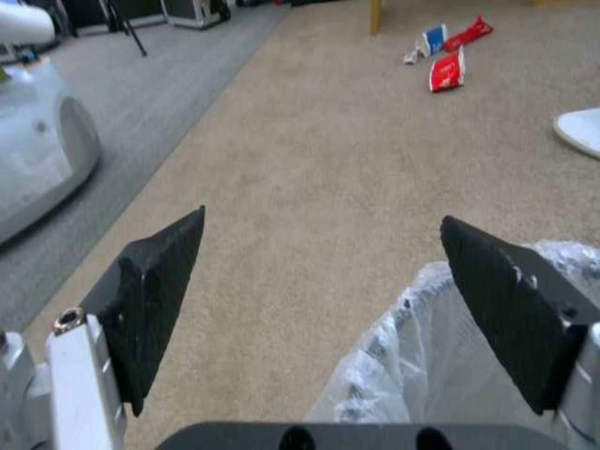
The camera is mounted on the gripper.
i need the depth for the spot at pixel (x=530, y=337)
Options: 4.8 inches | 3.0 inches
3.0 inches
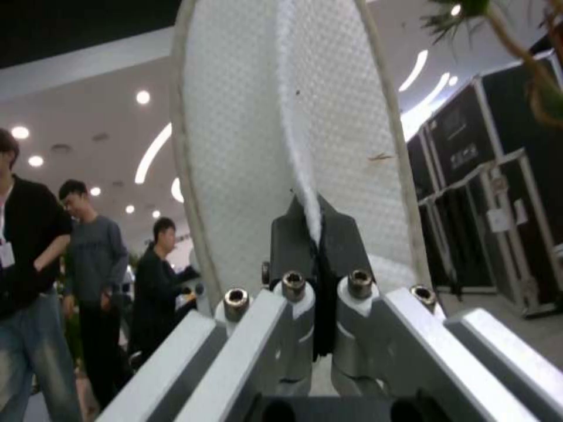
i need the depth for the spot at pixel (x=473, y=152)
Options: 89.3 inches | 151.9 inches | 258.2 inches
89.3 inches
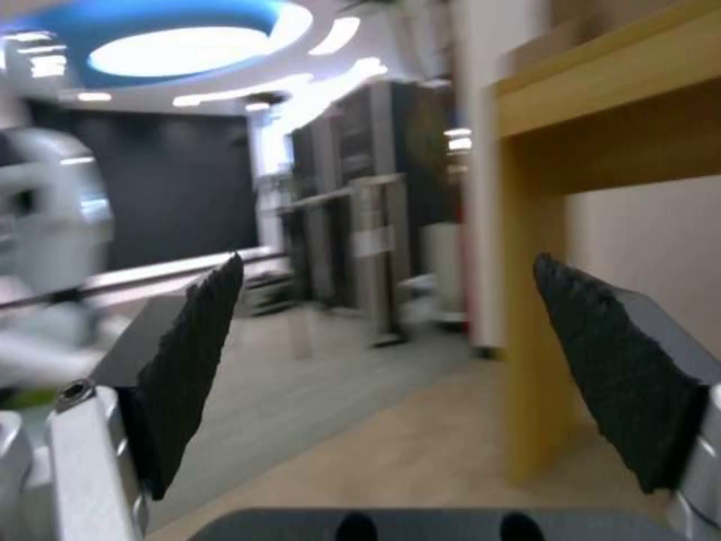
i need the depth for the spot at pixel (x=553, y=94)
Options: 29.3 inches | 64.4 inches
29.3 inches
